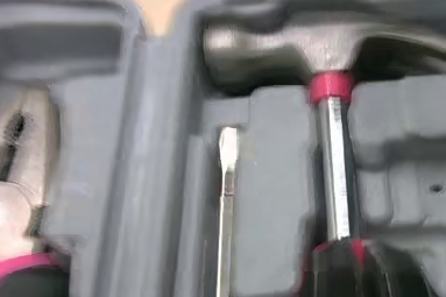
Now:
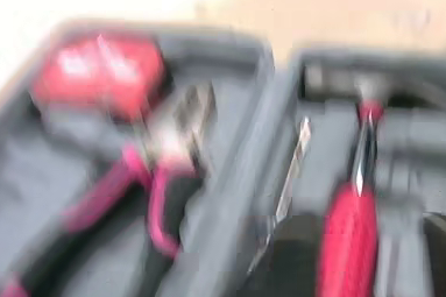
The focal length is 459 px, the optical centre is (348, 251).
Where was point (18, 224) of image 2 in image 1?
out of view
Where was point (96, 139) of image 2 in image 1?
out of view
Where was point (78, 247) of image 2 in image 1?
out of view
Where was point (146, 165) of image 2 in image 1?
out of view
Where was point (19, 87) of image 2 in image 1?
out of view
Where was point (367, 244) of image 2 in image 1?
out of view
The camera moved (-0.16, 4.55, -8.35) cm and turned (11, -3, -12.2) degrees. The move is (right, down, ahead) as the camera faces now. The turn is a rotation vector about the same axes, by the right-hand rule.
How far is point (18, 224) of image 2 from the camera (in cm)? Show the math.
In image 1: out of view, so can't triangulate
Estimated depth ~ 19.6 cm
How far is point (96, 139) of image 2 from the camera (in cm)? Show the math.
In image 1: out of view, so can't triangulate
Estimated depth ~ 20.5 cm
